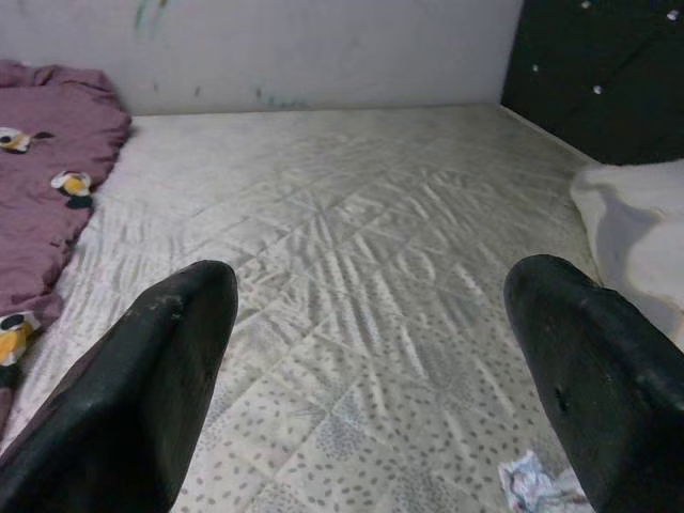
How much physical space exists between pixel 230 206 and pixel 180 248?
0.154m

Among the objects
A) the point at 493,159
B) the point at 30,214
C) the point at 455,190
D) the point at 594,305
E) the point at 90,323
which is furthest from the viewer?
the point at 493,159

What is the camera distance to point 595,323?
68mm

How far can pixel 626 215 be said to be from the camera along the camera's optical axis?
0.682 m

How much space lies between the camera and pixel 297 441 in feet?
1.555

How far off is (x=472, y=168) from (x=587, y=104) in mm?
372

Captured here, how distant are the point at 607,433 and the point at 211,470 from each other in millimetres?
462

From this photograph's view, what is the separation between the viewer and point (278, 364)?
557 mm

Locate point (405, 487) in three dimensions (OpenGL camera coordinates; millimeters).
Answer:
(62, -232, -435)

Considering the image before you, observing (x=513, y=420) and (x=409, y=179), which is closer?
(x=513, y=420)

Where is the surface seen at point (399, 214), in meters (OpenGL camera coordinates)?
(0.110, 0.086, -0.872)

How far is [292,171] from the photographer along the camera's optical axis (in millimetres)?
1009

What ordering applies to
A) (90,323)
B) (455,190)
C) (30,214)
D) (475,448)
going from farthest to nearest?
(455,190)
(30,214)
(90,323)
(475,448)

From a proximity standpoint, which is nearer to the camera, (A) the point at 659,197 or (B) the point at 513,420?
(B) the point at 513,420

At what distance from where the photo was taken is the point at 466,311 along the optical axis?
65.1 centimetres

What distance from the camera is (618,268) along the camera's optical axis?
62.9 cm

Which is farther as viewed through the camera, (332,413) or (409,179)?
(409,179)

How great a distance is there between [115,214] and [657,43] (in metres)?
1.185

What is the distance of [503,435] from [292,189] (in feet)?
2.096

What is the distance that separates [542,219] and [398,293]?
401 millimetres

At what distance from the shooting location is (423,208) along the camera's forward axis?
896mm

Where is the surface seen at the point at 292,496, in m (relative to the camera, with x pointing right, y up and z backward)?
(-0.051, -0.236, -0.427)

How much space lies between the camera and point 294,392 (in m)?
0.525
